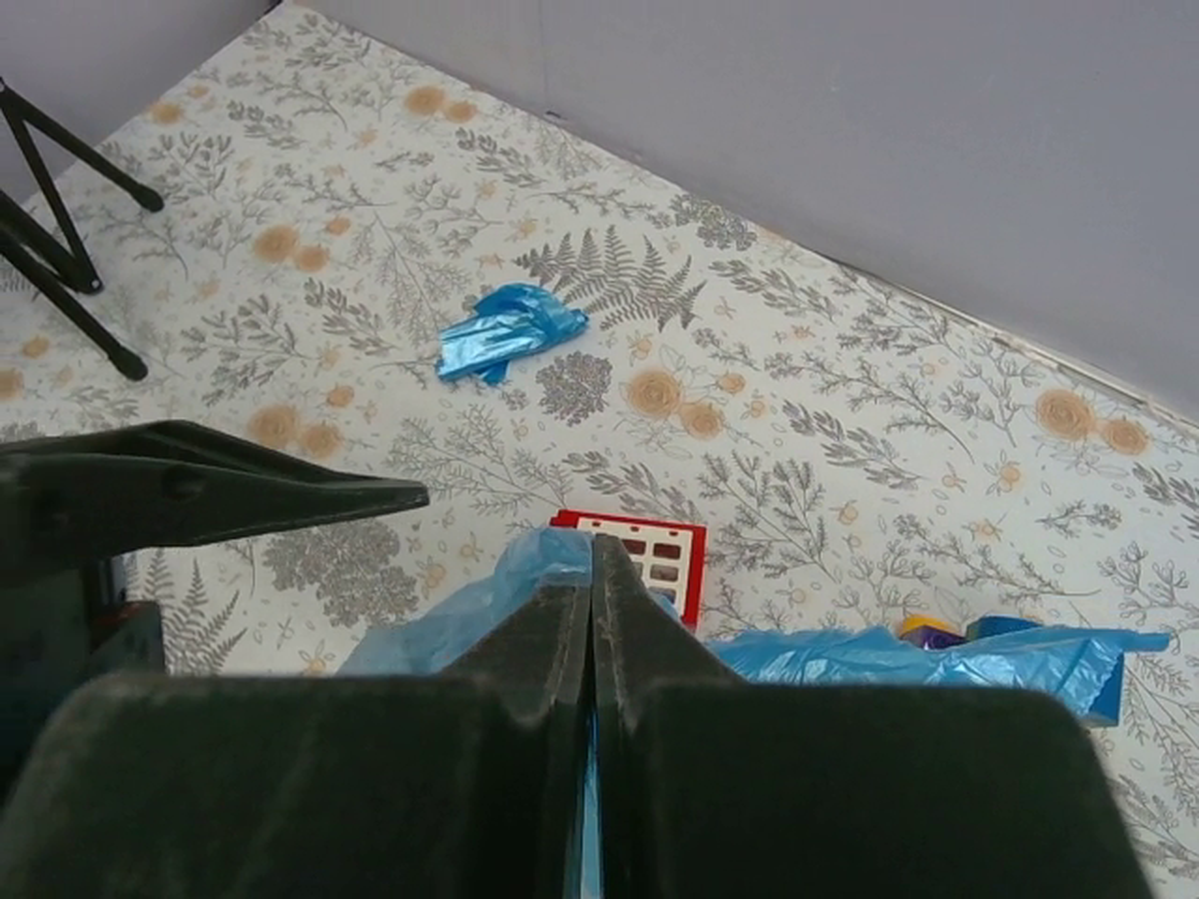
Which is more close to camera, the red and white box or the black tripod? The red and white box
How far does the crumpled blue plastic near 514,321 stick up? 3.7 centimeters
